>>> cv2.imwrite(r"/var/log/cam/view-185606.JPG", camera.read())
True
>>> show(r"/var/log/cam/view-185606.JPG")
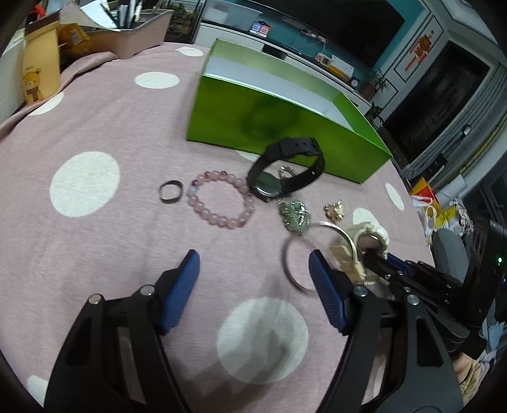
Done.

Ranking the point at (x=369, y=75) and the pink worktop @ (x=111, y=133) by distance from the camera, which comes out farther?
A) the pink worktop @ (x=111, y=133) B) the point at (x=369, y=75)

B) the point at (x=369, y=75)

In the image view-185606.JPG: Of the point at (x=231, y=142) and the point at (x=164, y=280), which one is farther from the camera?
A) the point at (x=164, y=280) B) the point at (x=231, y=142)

B) the point at (x=231, y=142)

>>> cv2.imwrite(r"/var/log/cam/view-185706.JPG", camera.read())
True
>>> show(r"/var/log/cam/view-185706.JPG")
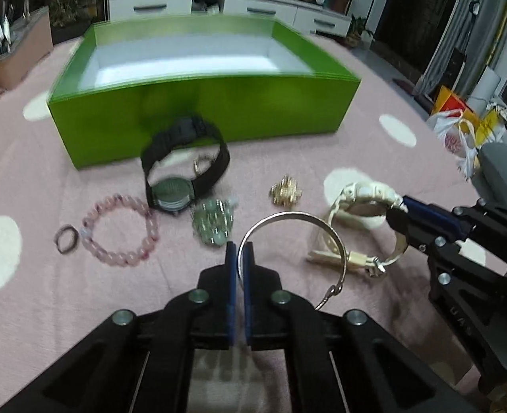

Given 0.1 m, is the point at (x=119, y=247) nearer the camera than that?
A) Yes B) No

B) No

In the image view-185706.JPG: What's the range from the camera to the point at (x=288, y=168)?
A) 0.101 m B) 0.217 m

B) 0.217 m

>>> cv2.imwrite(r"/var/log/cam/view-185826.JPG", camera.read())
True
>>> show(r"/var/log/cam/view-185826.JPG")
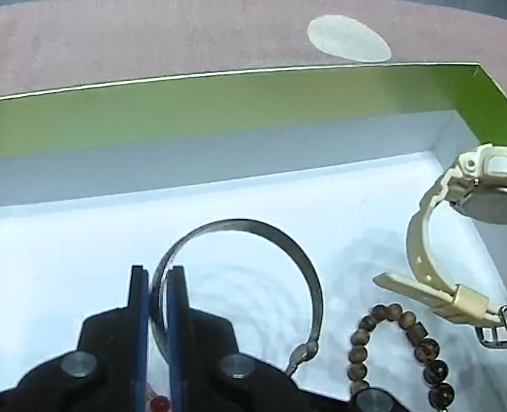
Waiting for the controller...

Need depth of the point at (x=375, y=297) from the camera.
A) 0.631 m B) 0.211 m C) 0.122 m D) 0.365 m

B) 0.211 m

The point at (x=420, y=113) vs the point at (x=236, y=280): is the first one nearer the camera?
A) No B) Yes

A) No

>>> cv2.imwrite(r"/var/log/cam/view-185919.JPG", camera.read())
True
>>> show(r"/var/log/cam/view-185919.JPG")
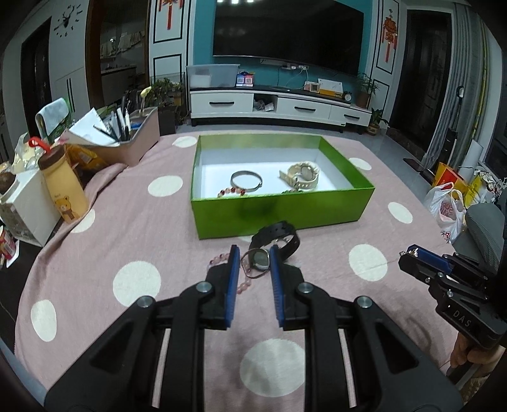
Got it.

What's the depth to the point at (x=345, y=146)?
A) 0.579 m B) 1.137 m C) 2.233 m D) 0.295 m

A) 0.579 m

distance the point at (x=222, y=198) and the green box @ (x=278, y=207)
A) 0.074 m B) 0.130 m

A) 0.074 m

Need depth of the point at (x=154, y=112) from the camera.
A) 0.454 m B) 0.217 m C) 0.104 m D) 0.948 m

A) 0.454 m

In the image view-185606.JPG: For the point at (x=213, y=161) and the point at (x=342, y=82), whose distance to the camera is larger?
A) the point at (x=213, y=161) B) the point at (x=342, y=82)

B) the point at (x=342, y=82)

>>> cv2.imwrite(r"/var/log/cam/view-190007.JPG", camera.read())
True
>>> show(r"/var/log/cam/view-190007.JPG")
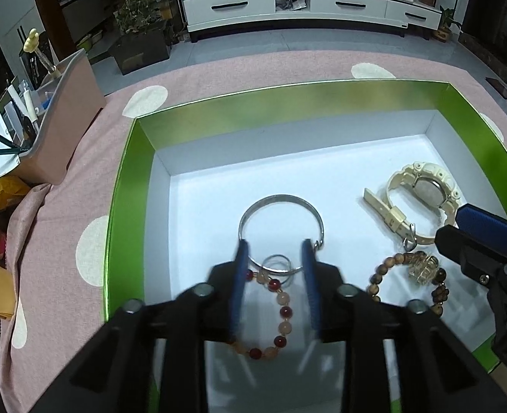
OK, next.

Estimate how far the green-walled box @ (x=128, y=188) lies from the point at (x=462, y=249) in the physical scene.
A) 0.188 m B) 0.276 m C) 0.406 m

A) 0.188 m

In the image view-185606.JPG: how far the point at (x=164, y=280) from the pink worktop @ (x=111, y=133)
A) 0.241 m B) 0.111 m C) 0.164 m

C) 0.164 m

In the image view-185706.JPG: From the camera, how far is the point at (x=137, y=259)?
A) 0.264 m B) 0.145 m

B) 0.145 m

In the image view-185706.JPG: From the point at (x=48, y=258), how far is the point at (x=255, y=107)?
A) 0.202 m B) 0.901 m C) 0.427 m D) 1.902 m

A) 0.202 m

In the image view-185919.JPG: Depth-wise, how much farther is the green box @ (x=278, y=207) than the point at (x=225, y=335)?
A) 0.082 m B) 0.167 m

A) 0.082 m

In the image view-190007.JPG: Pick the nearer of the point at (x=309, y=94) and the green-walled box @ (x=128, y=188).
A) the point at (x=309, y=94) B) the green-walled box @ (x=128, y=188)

B) the green-walled box @ (x=128, y=188)

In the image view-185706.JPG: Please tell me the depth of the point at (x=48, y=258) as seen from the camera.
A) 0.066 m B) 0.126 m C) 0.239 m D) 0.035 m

B) 0.126 m

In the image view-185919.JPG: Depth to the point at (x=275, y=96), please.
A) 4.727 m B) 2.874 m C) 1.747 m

C) 1.747 m

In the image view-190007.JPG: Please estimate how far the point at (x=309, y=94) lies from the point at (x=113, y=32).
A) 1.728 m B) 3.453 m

B) 3.453 m

